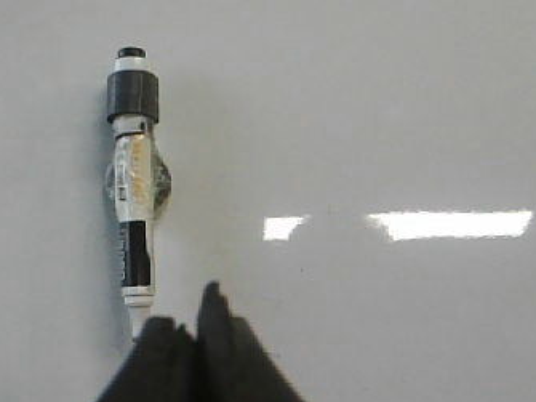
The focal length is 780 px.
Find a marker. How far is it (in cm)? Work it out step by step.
Position in the image: (133, 189)
Edge pixels: (121, 49), (153, 295)
Apparent size = √((153 − 121)² + (295 − 49)²) = 248 px
True size ≈ 11.3 cm
Distance from the camera = focal length × true size ÷ apparent size = 780 × 11.3 ÷ 248 = 35.5 cm
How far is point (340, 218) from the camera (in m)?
0.37
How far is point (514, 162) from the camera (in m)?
0.37
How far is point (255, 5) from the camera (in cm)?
38.7
